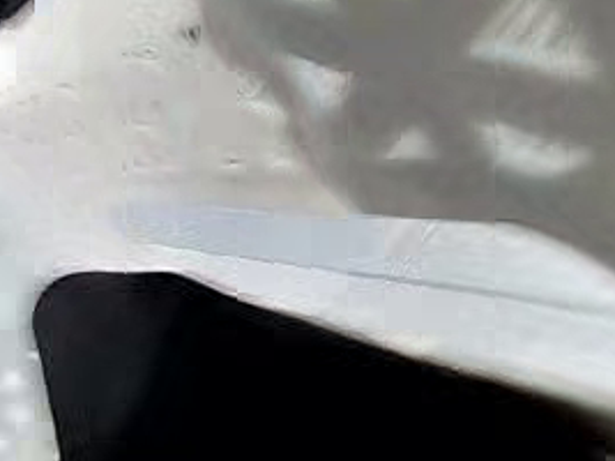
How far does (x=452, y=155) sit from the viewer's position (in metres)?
0.122

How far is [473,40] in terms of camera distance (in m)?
0.110

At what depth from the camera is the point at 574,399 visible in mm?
126

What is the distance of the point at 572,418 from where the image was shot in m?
0.128

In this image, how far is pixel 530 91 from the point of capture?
112 millimetres

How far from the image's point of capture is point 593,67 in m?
0.106

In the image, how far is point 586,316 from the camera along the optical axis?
0.120 meters

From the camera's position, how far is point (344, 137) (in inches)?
4.94

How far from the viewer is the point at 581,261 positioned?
123 mm
